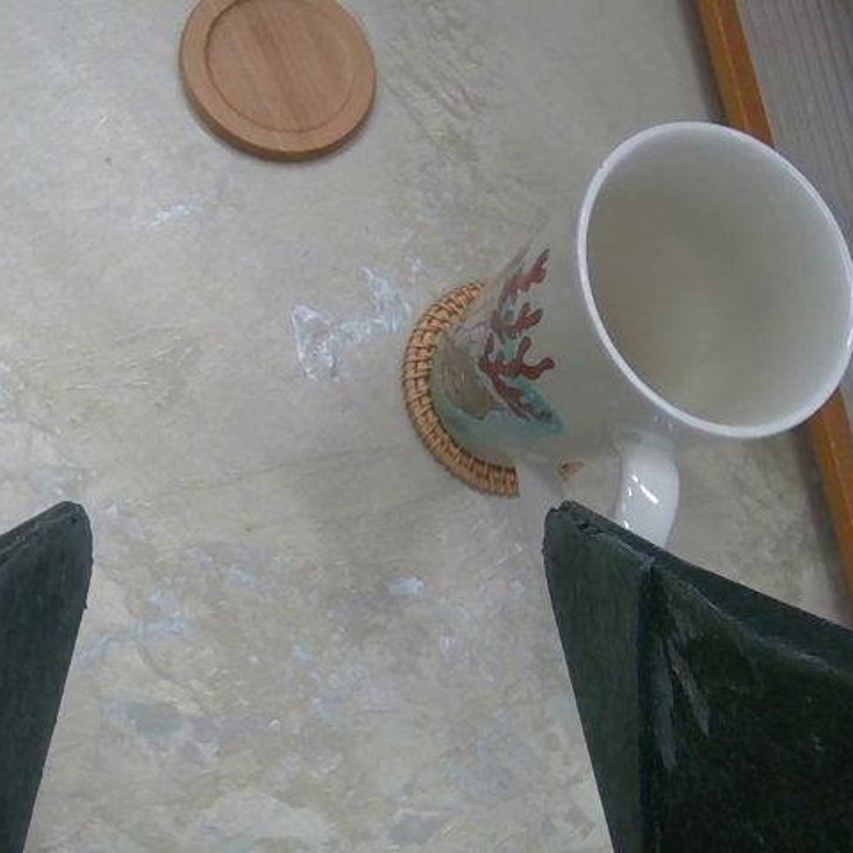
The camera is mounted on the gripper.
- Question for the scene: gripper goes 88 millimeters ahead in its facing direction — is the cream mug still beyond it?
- Yep.
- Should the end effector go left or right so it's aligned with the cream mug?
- Right.
